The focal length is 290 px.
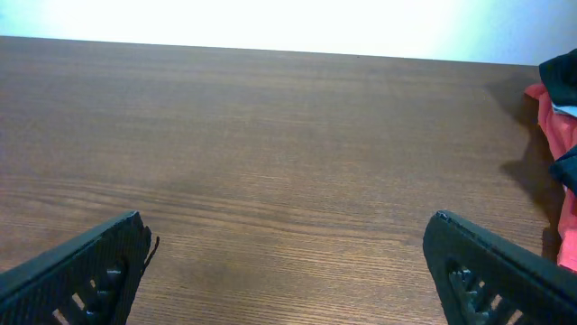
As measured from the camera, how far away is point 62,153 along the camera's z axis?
1.173 feet

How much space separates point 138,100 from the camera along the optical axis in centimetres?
45.0

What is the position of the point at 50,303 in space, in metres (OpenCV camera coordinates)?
(-0.049, 0.030, 0.060)

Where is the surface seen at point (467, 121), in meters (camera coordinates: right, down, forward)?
(0.264, -0.058, 0.423)

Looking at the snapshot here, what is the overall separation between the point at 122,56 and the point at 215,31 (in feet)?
0.615

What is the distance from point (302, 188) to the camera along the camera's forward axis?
32.2 cm

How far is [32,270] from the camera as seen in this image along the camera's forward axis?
60 mm

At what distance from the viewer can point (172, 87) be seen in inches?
18.86

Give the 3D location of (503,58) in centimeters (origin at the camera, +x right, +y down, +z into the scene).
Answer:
(42.7, -20.2, 56.8)

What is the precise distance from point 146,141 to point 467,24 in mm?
585

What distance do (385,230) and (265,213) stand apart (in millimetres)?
119

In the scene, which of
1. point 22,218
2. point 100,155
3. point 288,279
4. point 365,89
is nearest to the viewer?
point 288,279

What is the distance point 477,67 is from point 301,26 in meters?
0.345

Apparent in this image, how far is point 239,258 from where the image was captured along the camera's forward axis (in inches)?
10.19

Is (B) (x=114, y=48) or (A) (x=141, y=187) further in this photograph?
(B) (x=114, y=48)

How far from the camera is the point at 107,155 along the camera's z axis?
1.168 ft

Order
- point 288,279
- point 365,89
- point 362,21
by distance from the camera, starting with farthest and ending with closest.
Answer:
1. point 362,21
2. point 365,89
3. point 288,279

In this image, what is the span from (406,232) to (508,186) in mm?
150

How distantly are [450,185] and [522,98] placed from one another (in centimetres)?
27.9

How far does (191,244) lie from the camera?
0.882 ft

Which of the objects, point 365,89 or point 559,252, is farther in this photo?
point 365,89

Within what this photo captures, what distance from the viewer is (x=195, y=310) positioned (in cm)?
22.7

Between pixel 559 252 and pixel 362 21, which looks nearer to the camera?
pixel 559 252
